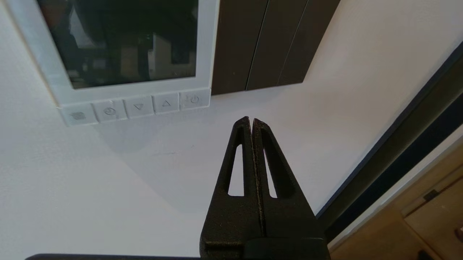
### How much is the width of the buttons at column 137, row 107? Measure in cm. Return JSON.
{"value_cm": 1.5}

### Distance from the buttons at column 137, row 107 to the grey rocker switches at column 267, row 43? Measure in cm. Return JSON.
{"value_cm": 9.1}

